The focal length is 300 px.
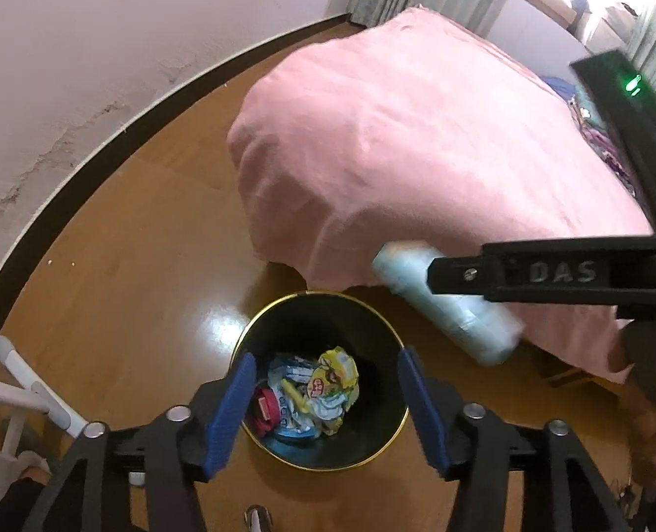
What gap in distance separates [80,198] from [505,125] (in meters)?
1.073

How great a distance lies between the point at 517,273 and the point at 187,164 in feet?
2.877

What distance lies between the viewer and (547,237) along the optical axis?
1.055 feet

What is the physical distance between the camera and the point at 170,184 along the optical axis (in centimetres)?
72.2

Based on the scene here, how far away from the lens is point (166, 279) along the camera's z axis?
0.596m

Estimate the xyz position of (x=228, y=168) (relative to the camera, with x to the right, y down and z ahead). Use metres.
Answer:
(-0.278, -0.277, 0.794)

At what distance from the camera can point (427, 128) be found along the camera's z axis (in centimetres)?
38.3

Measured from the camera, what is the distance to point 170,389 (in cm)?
48.8

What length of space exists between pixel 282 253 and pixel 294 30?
5.050 feet

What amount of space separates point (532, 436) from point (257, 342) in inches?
15.46

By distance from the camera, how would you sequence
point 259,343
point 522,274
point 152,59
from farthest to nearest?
1. point 152,59
2. point 259,343
3. point 522,274

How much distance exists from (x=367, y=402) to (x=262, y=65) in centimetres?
141.8

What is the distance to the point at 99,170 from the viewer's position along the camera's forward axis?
640 millimetres

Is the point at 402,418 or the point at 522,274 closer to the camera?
the point at 522,274

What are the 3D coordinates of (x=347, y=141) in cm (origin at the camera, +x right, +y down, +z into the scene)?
(2.3, -14.2, 32.6)

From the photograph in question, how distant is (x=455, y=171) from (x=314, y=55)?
0.305 metres

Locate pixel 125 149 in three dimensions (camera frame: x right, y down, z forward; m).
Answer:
(-0.599, -0.356, 0.706)

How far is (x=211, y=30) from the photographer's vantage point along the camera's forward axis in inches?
30.33

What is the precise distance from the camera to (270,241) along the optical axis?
0.458 m

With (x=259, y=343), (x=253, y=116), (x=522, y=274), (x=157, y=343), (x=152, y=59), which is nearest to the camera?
(x=522, y=274)

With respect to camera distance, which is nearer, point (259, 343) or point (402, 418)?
point (402, 418)

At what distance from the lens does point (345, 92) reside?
0.366m

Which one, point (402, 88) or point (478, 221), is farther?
point (402, 88)
